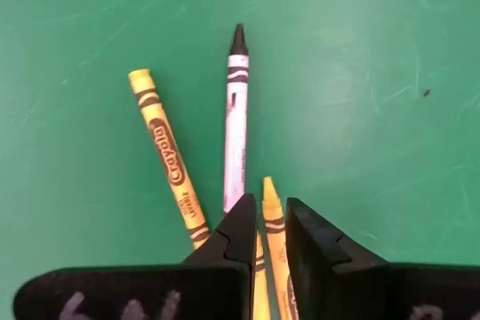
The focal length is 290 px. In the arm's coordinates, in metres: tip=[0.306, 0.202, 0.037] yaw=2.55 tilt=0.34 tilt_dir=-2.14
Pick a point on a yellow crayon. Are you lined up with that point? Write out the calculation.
Yellow crayon: pixel (270, 218)
Spot straight below the gripper: (268, 200)
Gap right in the image ~ 0.001 m
Gap up in the image ~ -0.007 m
Image right, in the arm's axes = (cos(yaw), sin(yaw)) = (cos(2.55), sin(2.55)) = (-0.830, 0.558)
Image up, in the arm's axes = (-sin(yaw), cos(yaw)) = (-0.558, -0.830)
Move = gap right * image right + gap up * image up = 0.001 * (-0.830, 0.558) + (-0.007) * (-0.558, -0.830) = (0.003, 0.006) m
New position = tip + move = (0.306, 0.202) + (0.003, 0.006) = (0.309, 0.208) m
Length of the move = sqrt(0.003**2 + 0.006**2) = 0.007 m
Lined up (within 0.02 m)? 0.007 < 0.02, so yes
